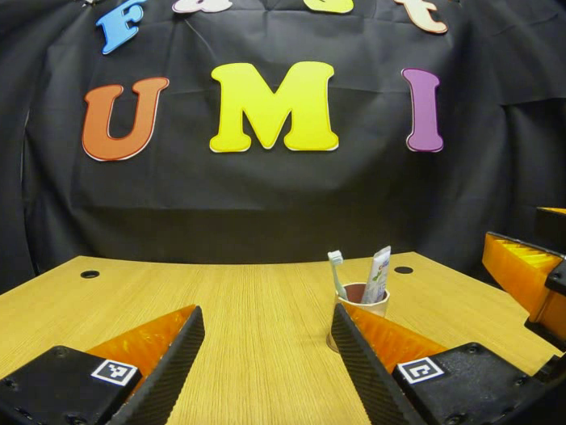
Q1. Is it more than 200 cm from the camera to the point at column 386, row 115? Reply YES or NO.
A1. NO.

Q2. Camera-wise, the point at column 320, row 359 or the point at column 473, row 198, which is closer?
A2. The point at column 320, row 359.

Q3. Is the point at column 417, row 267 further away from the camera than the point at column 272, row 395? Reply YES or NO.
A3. YES.

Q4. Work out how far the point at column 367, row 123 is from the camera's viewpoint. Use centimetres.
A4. 66.3 cm.

